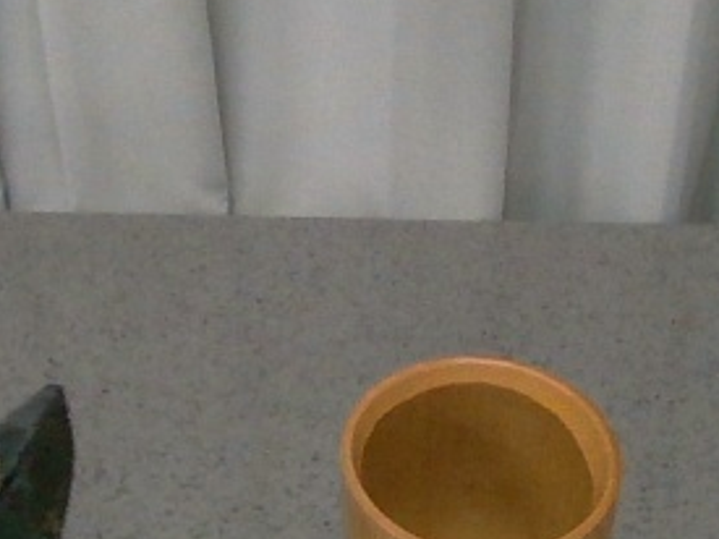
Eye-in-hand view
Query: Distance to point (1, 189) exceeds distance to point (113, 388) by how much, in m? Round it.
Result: About 0.14 meters.
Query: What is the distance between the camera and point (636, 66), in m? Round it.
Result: About 0.60 meters.
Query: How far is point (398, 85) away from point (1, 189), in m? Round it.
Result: About 0.26 meters.
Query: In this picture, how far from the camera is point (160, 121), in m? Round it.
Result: About 0.61 meters.
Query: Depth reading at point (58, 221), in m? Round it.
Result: About 0.64 meters.
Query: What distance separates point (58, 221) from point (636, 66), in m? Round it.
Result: About 0.36 meters.
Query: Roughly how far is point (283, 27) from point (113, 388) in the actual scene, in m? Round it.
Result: About 0.23 meters.
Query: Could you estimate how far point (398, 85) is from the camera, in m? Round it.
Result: About 0.59 meters.
